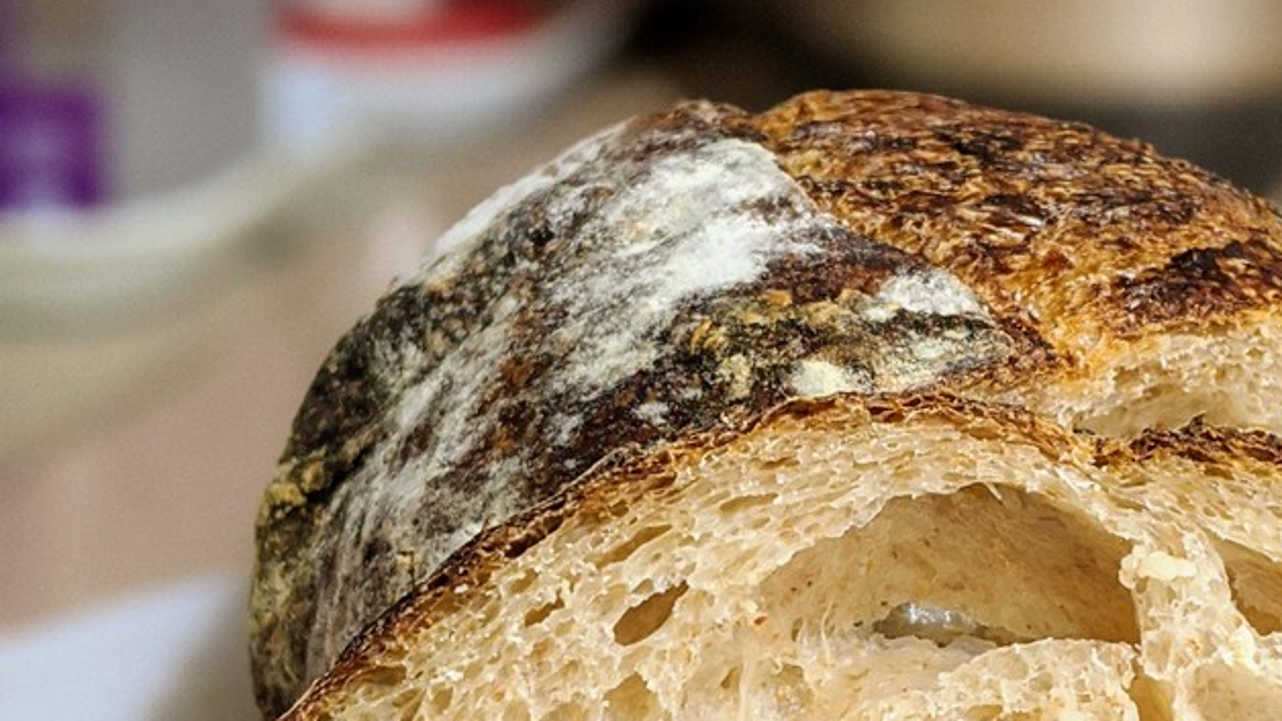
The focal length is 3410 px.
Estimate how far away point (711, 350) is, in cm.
26.4
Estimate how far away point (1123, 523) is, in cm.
25.9
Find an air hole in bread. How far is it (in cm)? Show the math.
Location: (966, 574)
Endpoints: (778, 574), (1117, 574)
Apparent size = 1117 - 778 = 339 px
Real size ≈ 2.7 cm
Distance = focal length · real size / apparent size = 3410 · 2.7 / 339 = 27.2 cm
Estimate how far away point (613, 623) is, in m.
0.257
